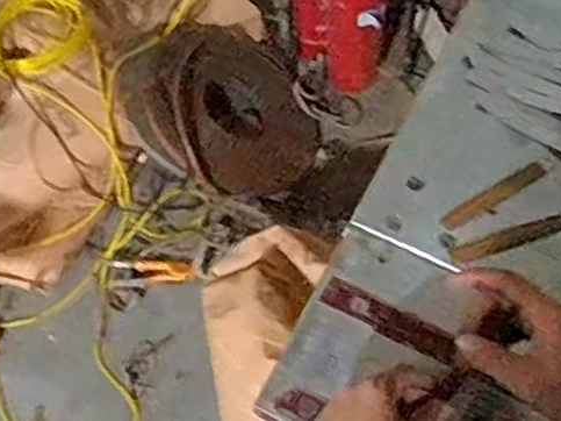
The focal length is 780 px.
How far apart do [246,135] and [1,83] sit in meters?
0.525

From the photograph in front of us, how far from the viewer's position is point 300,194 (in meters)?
1.779

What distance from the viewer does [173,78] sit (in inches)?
70.17

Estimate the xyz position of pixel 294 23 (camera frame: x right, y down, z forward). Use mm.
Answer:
(33, -444, 1846)

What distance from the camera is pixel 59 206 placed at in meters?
1.650

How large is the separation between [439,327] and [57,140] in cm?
106.3

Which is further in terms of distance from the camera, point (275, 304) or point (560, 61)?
point (275, 304)

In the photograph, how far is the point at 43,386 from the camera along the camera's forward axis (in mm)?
1608

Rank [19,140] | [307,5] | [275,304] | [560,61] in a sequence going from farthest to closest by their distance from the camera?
[307,5], [19,140], [275,304], [560,61]

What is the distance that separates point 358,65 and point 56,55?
0.721m

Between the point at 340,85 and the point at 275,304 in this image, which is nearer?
the point at 275,304

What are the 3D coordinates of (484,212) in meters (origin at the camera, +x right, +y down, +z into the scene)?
(0.223, 0.002, 0.838)

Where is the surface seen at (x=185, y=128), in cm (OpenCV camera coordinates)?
(-20.7, -17.8, 169.3)

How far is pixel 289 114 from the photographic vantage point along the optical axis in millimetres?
1822

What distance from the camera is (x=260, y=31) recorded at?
6.291 ft

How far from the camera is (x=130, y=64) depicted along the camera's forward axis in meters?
1.744

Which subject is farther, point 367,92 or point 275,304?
point 367,92

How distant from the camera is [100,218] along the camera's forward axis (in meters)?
1.686

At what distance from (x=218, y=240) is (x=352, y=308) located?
0.958 meters

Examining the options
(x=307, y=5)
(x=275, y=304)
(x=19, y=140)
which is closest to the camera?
(x=275, y=304)

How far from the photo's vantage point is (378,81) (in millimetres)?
1941

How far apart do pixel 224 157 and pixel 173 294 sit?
32.7 centimetres

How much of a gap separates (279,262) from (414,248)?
511 mm
